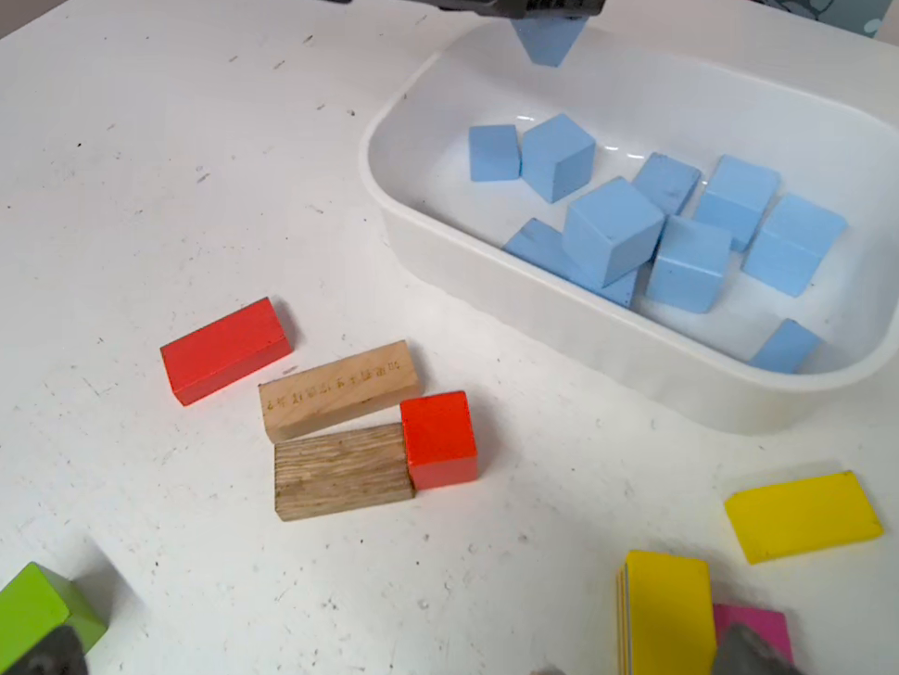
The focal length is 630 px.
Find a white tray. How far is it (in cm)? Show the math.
Location: (678, 108)
Opposite edges: (593, 367), (691, 58)
Apparent span = √((691 - 593)² + (367 - 58)²) = 324 px
Real span ≈ 16.8 cm
Depth = focal length · real span / apparent span = 630 · 16.8 / 324 = 32.7 cm
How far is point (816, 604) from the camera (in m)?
0.241
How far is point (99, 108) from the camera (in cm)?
46.8
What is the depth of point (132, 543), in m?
0.280
